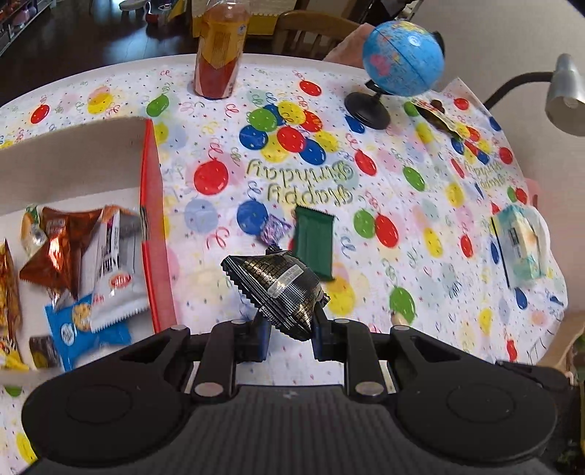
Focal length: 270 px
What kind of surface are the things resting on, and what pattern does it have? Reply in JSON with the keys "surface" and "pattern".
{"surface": "table with a white covering", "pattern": "multicolored polka dots"}
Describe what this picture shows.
A black gripper is over a dotted tablecloth with a shiny brown and silver wrapped item at its jaws, near small purple and green items, a bin of wrapped snacks on the left, and a bottle and a small globe at the back.
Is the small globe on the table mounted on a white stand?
No, the globe's stand is black.
Does the gap between the lens and the surface at column 400, row 67 exceed 10in? (Y/N)
Y
How far back from the small purple candy at column 273, row 229 is the balloon-print tablecloth at column 402, row 219 along the optical axis?
2.7in
camera to the blue globe at column 402, row 62 distance pls
12.2in
I'd like to know which is nearer the camera: the point at column 519, row 247 or the tall orange bottle at column 219, row 48.
The tall orange bottle
